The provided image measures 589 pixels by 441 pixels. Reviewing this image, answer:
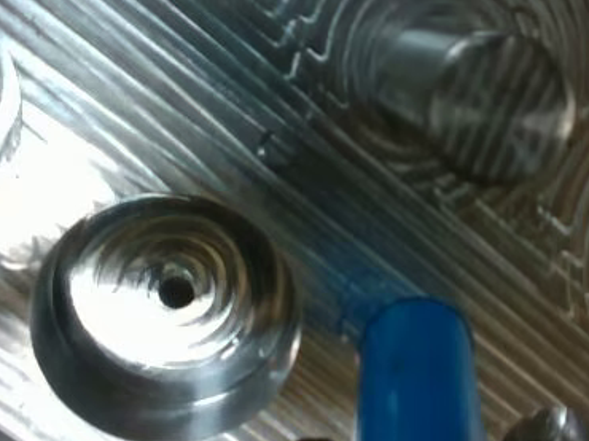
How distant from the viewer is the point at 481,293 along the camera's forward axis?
154 millimetres

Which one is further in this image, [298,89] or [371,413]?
[298,89]

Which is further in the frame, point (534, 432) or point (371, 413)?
point (534, 432)

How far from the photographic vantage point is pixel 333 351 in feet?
0.509

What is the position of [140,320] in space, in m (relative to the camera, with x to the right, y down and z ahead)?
(-0.024, 0.016, 0.154)

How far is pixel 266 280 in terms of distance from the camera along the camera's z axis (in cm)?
15.2

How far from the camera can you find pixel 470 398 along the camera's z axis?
120mm

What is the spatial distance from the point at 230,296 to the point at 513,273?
0.045 meters

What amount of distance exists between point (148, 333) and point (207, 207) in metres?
0.023

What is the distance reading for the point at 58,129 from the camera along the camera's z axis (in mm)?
144

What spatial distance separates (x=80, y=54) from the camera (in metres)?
0.142

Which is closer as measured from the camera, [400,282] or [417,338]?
[417,338]

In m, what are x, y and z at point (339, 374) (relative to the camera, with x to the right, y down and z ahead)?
(0.007, 0.025, 0.156)

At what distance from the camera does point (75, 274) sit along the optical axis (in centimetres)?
15.0

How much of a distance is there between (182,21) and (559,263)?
7.0cm

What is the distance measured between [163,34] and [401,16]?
0.035m

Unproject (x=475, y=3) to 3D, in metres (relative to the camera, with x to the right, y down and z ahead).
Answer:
(0.027, -0.032, 0.142)

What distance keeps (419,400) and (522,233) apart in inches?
1.86

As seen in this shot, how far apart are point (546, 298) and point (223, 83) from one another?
0.203 feet

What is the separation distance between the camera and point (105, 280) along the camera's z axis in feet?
0.496

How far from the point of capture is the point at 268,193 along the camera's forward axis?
0.487 feet
